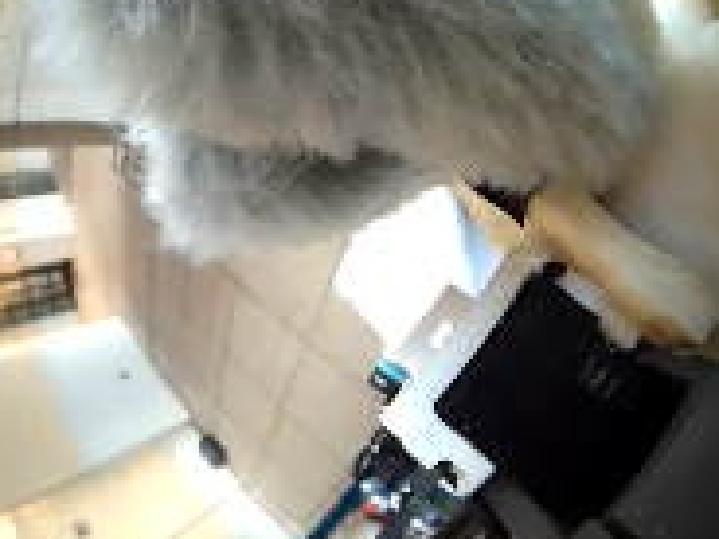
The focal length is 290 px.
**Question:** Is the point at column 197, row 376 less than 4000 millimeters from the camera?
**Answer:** Yes

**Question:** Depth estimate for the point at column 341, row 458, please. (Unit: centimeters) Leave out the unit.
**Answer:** 167.0

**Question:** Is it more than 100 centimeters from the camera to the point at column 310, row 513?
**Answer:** Yes

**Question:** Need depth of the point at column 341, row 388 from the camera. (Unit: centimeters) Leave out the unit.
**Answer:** 156.4

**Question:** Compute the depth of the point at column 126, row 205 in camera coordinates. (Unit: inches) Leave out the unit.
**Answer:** 103.6

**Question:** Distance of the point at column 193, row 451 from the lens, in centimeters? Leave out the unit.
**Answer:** 253.9

